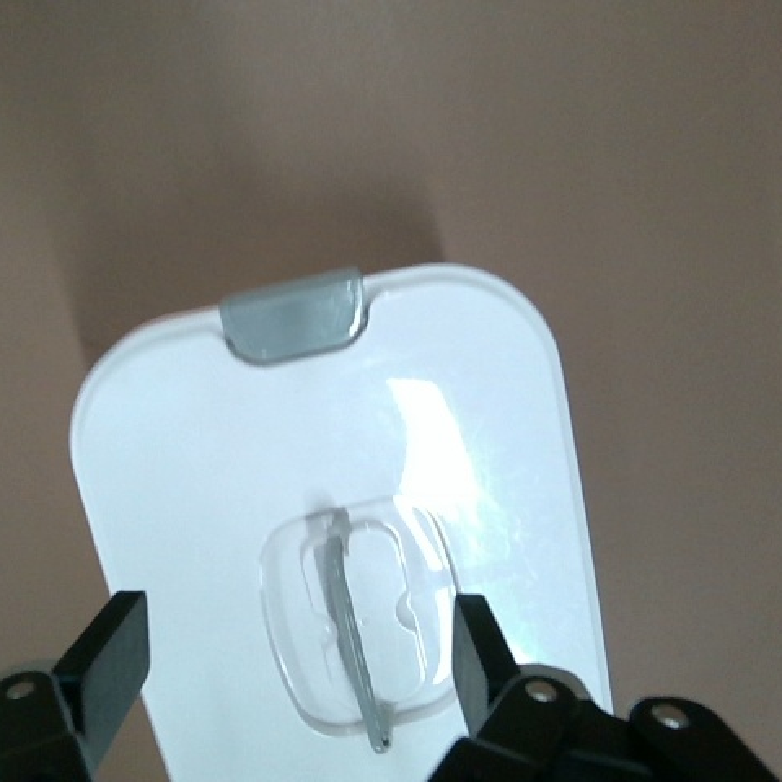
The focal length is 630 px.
### Suppose the lid near (202, 456) is rotated so it points at the handle near (351, 636). Does it then point left or right in the camera's view?
Right

### To stop the lid near (202, 456) from being pushed sideways into the handle near (351, 636), which side of the lid near (202, 456) should a stopper go on, right or left, as the camera sees it?
Right

### If you crop this photo from the top edge downward, is the handle near (351, 636) the last of the two to be cut away, compared with the lid near (202, 456)?
Yes

